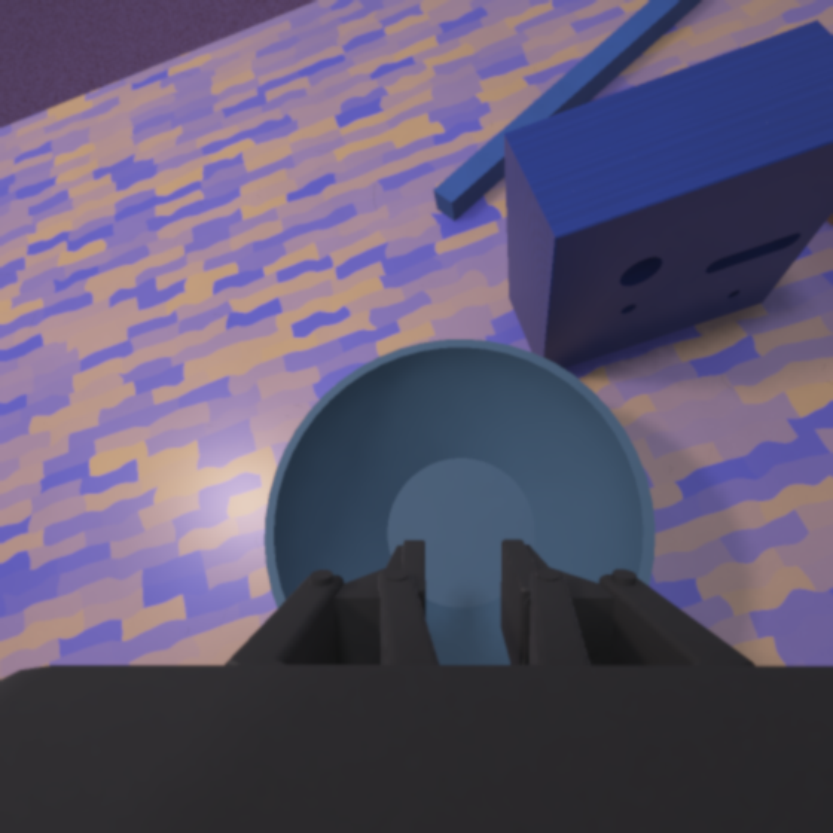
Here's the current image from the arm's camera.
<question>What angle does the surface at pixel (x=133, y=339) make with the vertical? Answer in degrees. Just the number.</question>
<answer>90</answer>
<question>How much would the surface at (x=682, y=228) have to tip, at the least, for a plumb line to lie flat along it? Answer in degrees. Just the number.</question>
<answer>0</answer>
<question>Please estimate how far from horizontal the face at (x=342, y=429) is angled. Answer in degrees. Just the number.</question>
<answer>56</answer>
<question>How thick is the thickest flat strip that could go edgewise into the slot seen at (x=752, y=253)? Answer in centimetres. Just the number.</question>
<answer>0.8</answer>
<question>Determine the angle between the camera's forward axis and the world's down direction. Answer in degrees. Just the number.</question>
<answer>23</answer>
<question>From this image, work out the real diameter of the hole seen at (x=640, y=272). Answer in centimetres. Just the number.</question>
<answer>1.4</answer>
